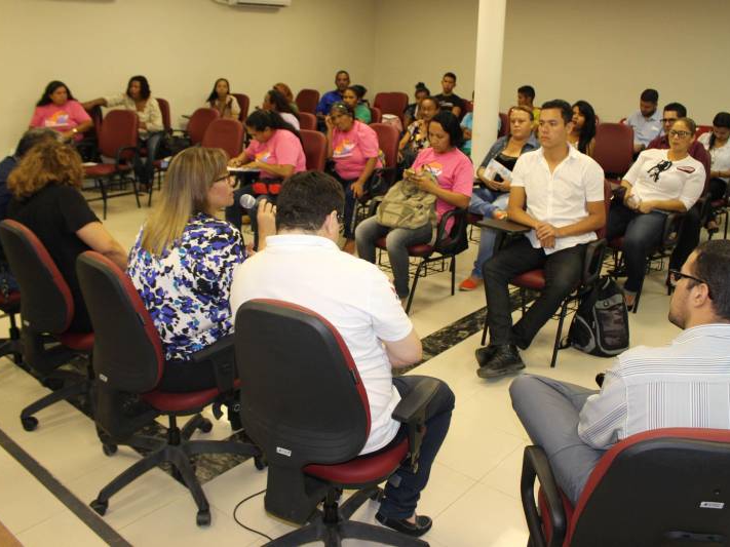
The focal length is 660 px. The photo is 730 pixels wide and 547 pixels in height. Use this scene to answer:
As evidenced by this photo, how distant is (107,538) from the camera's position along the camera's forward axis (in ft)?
7.46

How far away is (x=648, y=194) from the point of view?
4.50 m

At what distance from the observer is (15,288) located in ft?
10.6

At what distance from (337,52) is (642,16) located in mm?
4557

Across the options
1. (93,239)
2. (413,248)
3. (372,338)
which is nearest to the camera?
(372,338)

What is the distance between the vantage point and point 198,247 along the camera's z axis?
2.25 m

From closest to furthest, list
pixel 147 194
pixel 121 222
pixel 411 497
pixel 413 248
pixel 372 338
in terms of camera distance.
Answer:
pixel 372 338 < pixel 411 497 < pixel 413 248 < pixel 121 222 < pixel 147 194

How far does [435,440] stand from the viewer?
2.16m

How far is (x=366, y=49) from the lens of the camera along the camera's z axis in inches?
430

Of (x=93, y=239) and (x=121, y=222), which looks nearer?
(x=93, y=239)

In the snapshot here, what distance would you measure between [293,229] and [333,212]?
0.13m

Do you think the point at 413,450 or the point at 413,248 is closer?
the point at 413,450

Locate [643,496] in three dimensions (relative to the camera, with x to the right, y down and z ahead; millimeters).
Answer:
(554, 443, 1301)

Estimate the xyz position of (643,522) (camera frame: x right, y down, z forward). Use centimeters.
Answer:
(57, 51, 134)

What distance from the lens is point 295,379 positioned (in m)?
1.70

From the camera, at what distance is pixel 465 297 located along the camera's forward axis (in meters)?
4.61

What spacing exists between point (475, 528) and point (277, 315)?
1.24 metres

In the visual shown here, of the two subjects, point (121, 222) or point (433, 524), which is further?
point (121, 222)

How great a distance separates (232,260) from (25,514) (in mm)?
1183

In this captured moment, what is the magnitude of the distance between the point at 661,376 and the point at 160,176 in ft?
23.8

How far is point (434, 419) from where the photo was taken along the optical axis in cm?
214

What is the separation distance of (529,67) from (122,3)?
209 inches

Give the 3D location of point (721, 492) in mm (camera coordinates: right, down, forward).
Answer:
(689, 423, 1261)
